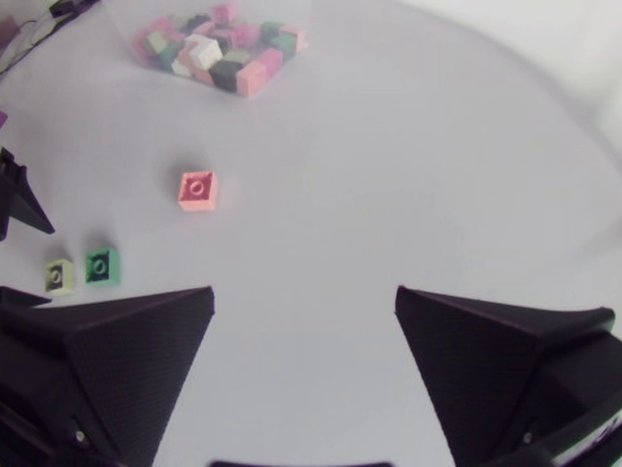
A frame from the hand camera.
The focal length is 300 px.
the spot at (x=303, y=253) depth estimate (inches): 10.0
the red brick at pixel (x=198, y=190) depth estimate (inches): 10.3
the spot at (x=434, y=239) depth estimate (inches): 10.3
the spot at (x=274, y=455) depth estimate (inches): 7.5
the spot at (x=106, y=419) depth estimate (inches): 1.6
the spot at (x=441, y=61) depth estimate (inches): 14.5
